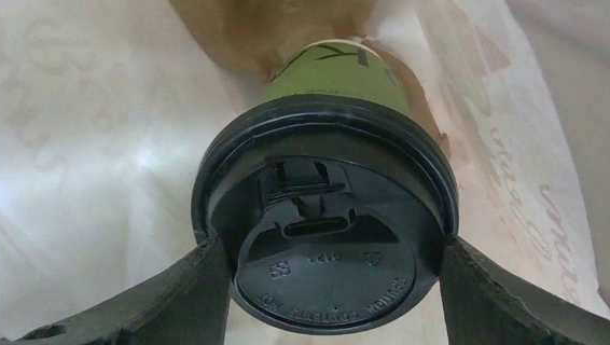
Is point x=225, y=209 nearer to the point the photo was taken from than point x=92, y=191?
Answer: Yes.
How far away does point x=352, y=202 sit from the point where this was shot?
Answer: It's about 131 millimeters away.
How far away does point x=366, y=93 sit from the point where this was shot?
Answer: It's about 146 millimeters away.
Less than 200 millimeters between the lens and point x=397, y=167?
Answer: Yes.
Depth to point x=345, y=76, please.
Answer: It's roughly 161 millimeters from the lens.
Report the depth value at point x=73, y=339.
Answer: Close to 70 millimeters.
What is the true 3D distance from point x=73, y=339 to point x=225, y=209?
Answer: Somewhere around 68 millimeters.
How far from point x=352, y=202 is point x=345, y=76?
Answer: Looks like 51 millimeters.
